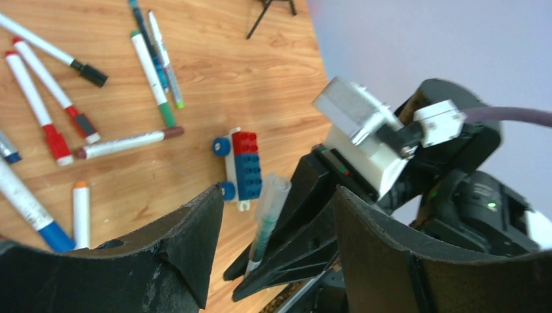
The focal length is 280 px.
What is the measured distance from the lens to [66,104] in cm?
27.6

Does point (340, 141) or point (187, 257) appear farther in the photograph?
point (340, 141)

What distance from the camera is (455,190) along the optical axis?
24.3 cm

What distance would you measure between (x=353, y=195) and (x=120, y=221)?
27.7 centimetres

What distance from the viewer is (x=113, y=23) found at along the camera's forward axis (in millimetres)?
330

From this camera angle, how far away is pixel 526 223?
0.791 ft

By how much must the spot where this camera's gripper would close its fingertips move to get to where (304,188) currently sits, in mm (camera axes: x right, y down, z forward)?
(19, 4, 55)

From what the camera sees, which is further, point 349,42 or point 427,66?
point 349,42

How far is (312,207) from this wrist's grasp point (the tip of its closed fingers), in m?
0.072

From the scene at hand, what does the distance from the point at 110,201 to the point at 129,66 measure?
16.0 centimetres

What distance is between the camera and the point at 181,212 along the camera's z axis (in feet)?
0.336

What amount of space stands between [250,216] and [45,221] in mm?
253

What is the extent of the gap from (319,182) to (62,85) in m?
0.279

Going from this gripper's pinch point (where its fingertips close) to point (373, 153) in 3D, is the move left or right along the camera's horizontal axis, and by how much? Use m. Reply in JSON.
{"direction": "right", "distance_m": 0.056}

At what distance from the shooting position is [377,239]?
8.3cm

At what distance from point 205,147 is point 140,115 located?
0.094 metres

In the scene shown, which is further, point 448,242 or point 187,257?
point 448,242

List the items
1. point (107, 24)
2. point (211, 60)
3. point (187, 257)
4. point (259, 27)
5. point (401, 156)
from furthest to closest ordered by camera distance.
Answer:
point (259, 27), point (211, 60), point (107, 24), point (401, 156), point (187, 257)

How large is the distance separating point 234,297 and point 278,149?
325 millimetres

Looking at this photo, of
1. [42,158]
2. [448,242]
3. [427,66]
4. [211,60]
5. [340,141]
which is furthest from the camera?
[427,66]

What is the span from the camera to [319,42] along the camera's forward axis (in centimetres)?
73.5

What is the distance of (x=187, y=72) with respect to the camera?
395 mm

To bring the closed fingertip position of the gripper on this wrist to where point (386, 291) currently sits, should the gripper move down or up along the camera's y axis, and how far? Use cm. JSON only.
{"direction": "down", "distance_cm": 1.8}

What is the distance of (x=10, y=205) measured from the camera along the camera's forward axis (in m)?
0.242

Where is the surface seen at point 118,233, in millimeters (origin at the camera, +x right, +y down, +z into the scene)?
(-175, 79, 299)

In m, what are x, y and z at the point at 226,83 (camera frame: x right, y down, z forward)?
(-0.086, -0.119, 0.447)

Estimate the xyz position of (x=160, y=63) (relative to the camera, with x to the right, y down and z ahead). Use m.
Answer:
(-0.156, -0.123, 0.360)
